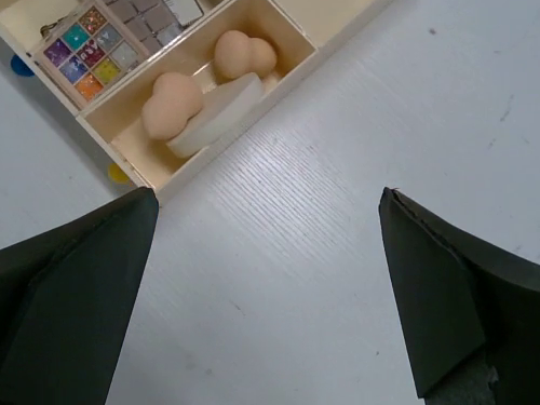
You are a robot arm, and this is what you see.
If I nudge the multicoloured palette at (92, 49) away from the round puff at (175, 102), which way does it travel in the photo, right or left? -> Left.
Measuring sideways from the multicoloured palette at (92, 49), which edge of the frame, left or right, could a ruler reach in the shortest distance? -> Left.
